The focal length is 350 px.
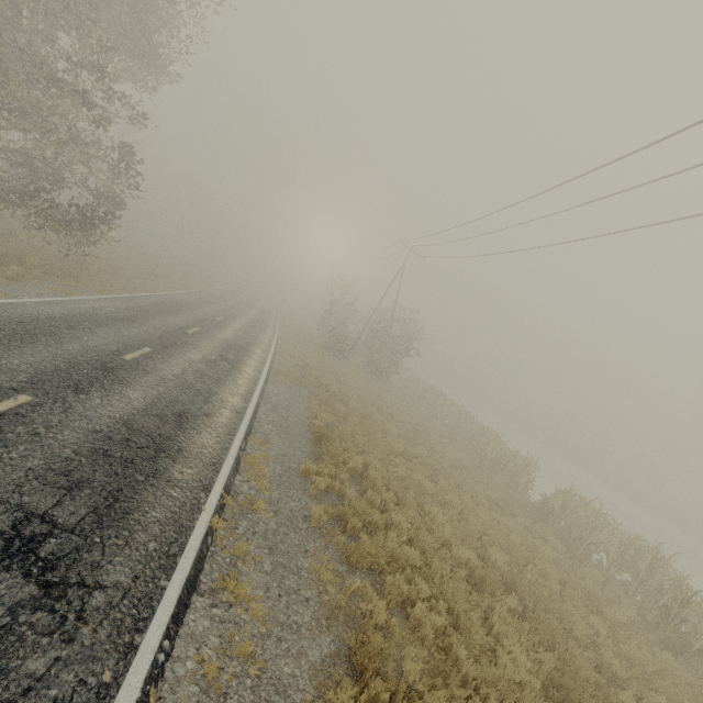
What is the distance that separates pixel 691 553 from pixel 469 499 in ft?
92.3

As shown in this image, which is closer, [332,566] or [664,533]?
[332,566]

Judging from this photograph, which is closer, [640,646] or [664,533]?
[640,646]

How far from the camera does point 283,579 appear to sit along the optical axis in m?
5.47

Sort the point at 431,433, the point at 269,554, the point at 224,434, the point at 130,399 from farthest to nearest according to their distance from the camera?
the point at 431,433 > the point at 224,434 > the point at 130,399 > the point at 269,554

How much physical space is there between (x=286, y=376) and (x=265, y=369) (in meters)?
1.40

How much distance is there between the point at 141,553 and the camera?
4508 mm

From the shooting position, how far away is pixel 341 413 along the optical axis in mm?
15422

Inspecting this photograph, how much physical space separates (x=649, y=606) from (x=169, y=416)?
14956 millimetres

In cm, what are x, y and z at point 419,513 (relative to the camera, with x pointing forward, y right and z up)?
(1036, 199, -478)

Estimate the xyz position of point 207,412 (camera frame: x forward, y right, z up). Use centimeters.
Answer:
(905, -372, -157)

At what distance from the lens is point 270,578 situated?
5367 millimetres

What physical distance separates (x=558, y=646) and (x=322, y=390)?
458 inches

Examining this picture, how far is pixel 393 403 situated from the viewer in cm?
2416

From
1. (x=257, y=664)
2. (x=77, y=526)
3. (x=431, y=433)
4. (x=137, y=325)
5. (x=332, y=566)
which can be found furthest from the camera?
(x=431, y=433)

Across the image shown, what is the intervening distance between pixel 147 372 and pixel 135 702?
25.0ft

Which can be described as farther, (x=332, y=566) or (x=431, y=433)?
(x=431, y=433)

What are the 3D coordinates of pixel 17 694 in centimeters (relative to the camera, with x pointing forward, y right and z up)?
(282, -268, -275)

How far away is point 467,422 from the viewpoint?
25062 millimetres

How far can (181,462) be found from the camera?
6617 millimetres

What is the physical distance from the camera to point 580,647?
304 inches
